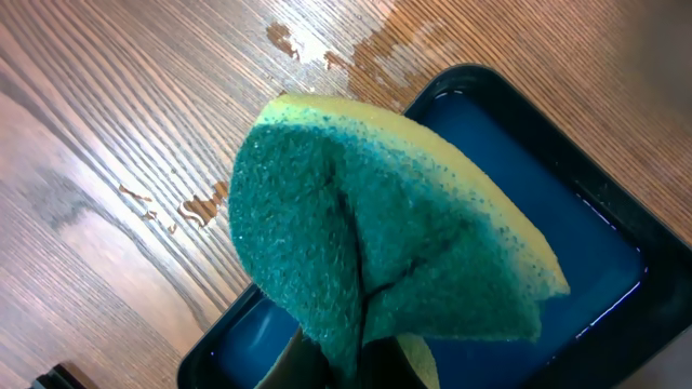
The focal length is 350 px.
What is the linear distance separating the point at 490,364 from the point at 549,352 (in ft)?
0.127

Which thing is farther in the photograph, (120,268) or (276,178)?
(120,268)

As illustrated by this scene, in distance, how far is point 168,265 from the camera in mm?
257

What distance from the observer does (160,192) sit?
0.250 meters

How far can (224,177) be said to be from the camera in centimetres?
24.3

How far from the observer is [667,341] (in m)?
0.182

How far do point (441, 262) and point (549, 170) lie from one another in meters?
0.181

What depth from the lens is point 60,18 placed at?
0.243m

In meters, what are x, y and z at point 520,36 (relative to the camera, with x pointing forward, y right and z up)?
(0.212, 0.106, 0.097)

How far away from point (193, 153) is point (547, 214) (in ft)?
0.779

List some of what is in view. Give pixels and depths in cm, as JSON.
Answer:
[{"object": "blue basin", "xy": [601, 251], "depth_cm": 21.6}]

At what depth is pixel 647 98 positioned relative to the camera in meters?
0.209

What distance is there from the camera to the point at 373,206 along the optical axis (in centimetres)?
6.8

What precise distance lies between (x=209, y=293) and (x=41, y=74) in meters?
0.198

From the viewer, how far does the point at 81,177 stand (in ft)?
0.839

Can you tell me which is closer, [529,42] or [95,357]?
[529,42]

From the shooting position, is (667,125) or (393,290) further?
(667,125)

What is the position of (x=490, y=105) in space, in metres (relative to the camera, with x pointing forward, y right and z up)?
(0.203, 0.084, 0.053)
